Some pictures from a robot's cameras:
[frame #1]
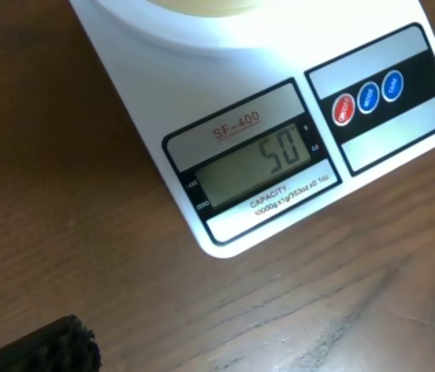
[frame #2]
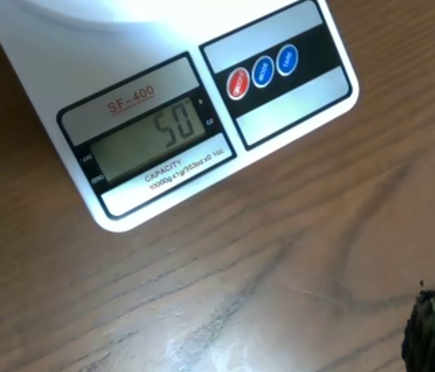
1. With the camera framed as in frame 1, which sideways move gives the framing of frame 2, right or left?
Right
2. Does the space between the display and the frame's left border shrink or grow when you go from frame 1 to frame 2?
Shrink
